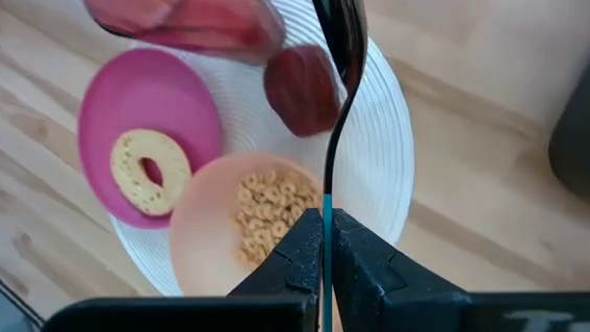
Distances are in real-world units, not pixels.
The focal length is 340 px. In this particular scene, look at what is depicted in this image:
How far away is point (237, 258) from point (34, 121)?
1.314ft

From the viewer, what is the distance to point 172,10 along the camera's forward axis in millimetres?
198

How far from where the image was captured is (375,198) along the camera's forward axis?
12.44 inches

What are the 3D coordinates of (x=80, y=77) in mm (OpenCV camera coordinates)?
(-290, -120, 457)

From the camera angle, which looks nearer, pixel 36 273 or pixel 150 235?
pixel 150 235

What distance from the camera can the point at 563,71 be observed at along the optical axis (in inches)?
10.16

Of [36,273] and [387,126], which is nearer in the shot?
[387,126]

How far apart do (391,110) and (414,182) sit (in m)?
0.069

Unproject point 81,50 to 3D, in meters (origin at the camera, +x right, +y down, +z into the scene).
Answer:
(-0.285, -0.154, 0.452)

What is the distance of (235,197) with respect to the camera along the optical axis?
0.326m

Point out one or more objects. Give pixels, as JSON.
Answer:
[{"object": "spoon", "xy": [355, 71]}]

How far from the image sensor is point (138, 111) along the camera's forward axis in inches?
15.79

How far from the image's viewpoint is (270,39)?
30.5cm

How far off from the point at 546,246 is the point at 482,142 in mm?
101

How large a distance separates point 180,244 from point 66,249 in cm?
28.9

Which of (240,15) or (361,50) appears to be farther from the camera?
(240,15)

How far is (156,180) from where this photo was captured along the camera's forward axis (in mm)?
395

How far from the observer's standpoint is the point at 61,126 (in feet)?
1.581
